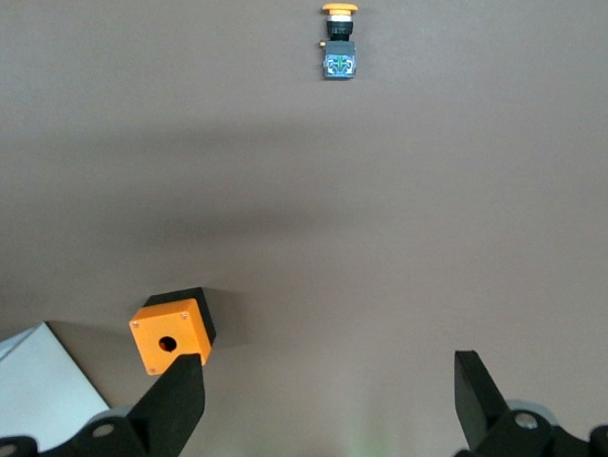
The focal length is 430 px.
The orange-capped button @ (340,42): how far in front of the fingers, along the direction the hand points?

0.322 metres.

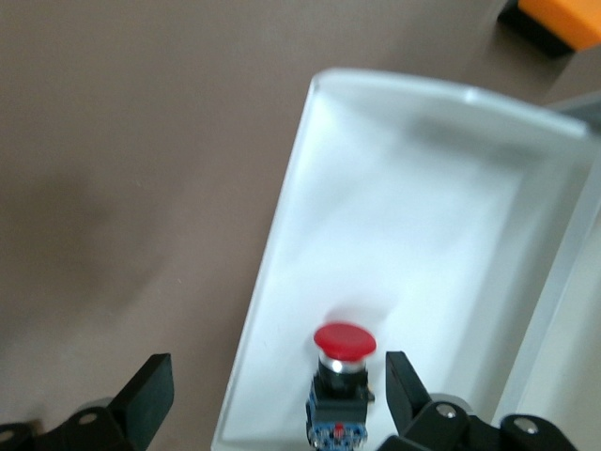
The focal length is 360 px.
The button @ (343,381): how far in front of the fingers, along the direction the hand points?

0.048 metres.

